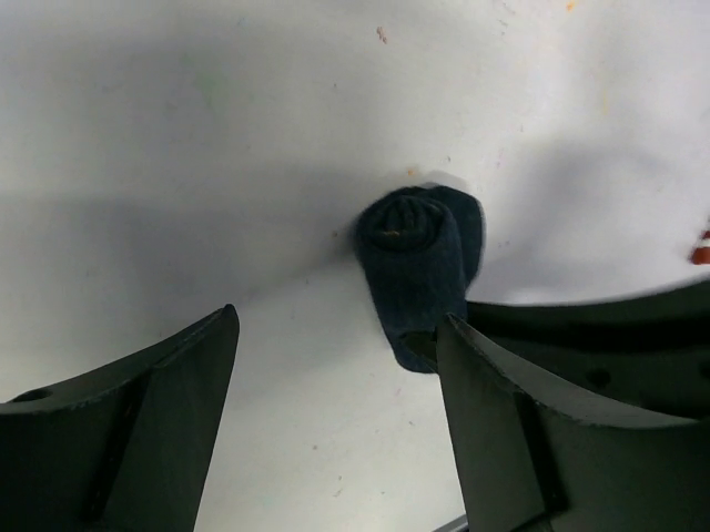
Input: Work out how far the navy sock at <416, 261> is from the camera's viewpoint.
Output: roughly 0.172m
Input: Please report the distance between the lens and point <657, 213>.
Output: roughly 0.360m
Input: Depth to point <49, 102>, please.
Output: roughly 0.109m
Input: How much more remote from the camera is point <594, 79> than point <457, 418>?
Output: roughly 0.112m
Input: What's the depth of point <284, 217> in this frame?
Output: roughly 0.163m
